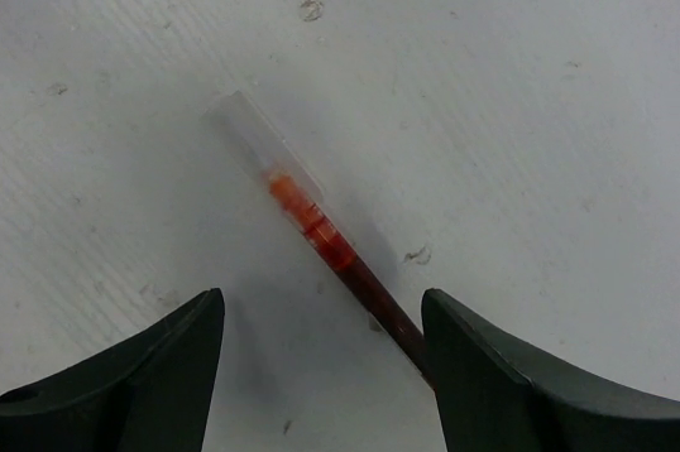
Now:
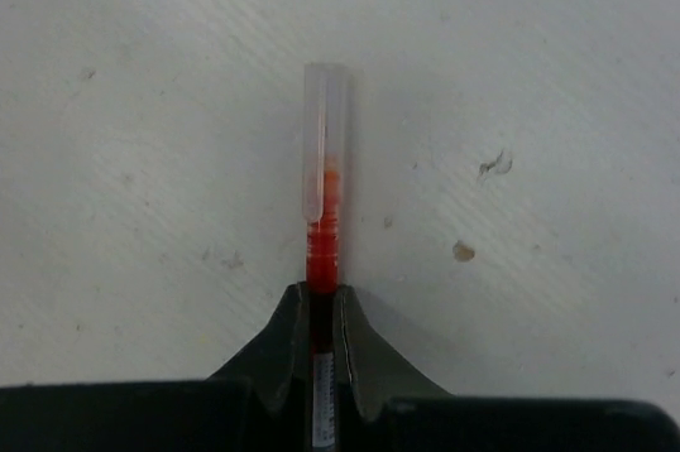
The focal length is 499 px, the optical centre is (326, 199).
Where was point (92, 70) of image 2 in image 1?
[64, 86]
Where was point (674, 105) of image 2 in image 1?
[553, 235]
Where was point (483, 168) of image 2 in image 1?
[407, 257]
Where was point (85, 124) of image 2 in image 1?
[43, 138]
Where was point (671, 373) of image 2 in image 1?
hidden
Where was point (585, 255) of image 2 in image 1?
hidden
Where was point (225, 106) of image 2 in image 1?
[195, 155]
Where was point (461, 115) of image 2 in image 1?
[400, 209]
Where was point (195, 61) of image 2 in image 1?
[174, 105]
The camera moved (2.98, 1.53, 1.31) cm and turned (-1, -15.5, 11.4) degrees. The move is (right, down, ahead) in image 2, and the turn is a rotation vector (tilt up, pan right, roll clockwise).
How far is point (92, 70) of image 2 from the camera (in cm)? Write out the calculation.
In image 1: (64, 86)
Lens distortion: small
With the camera's turn undone = (64, 86) rotated by (1, 15.5, -11.4) degrees = (201, 125)
Disparity in x = 201 - 92 = 109 px
Pixels from centre = 201 - 326 = -125 px
Depth = (focal length · move right - pixels from centre · move ahead) / disparity = (499 · 2.98 - (-125) · 1.31) / 109 = (1487.02 - (-163.75)) / 109 = 1650.77 / 109 = 15.1 cm
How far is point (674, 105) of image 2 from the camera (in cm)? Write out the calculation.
In image 1: (553, 235)
Lens distortion: small
With the camera's turn undone = (553, 235) rotated by (1, 15.5, -11.4) degrees = (746, 163)
Disparity in x = 746 - 674 = 72 px
Pixels from centre = 746 - 326 = 420 px
Depth = (focal length · move right - pixels from centre · move ahead) / disparity = (499 · 2.98 - 420 · 1.31) / 72 = (1487.02 - 550.2) / 72 = 936.82 / 72 = 13.0 cm
